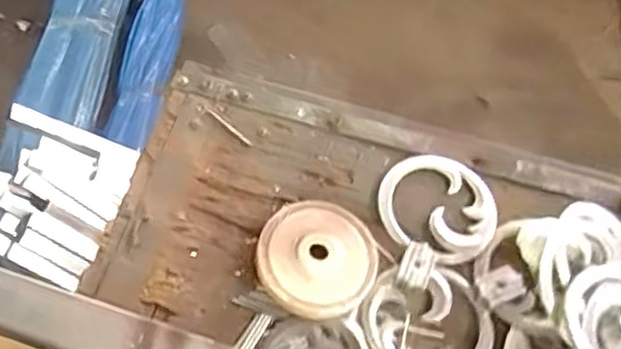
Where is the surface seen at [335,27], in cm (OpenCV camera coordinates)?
(6.6, -40.3, 185.6)

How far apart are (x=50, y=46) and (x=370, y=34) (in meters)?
0.890

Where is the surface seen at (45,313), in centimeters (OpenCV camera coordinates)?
(-18.9, 10.0, 46.6)

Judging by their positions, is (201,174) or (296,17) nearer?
(201,174)

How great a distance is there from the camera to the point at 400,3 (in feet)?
5.891

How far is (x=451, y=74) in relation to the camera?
1.764m

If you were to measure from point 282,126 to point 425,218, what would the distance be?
0.151m

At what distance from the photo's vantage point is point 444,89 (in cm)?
178.7

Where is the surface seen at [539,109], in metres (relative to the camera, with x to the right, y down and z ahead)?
(0.552, -0.160, 1.724)

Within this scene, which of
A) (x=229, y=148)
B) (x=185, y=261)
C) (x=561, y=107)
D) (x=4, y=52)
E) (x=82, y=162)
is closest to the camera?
(x=185, y=261)

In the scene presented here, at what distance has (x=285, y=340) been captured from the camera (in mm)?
533

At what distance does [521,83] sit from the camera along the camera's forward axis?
5.722 feet

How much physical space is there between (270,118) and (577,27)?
139.3cm

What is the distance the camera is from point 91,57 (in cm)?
126.4

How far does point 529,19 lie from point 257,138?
4.507 ft

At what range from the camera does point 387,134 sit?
63.4 centimetres

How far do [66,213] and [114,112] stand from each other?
11.30 inches

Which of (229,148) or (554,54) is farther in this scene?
(554,54)

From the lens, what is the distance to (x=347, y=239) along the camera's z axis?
0.564m

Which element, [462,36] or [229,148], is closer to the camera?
[229,148]

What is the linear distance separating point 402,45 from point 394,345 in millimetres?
1360

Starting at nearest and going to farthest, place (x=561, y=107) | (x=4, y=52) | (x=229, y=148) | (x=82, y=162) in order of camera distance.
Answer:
(x=229, y=148) → (x=82, y=162) → (x=4, y=52) → (x=561, y=107)

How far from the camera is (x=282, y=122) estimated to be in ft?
2.054
